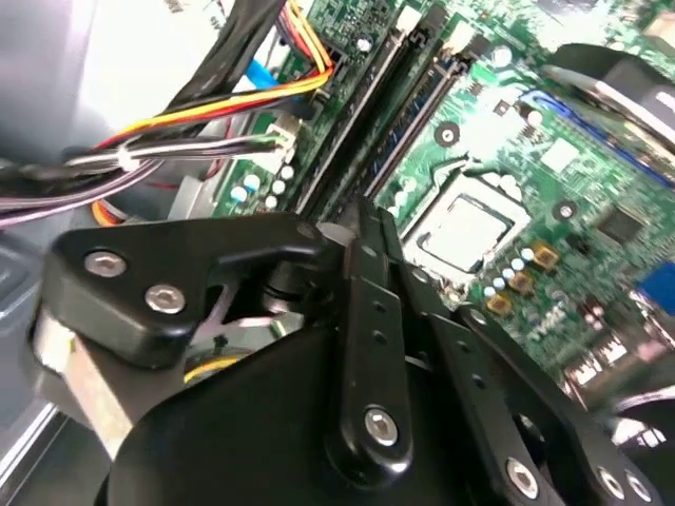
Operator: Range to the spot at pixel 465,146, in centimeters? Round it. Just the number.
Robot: 20
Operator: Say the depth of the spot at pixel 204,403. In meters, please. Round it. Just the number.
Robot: 0.06
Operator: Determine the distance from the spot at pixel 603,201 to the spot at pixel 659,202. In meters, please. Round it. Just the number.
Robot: 0.03
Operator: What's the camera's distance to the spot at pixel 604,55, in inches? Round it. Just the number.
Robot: 5
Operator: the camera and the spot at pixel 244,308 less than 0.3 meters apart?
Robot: Yes
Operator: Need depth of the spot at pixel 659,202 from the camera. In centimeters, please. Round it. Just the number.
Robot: 21
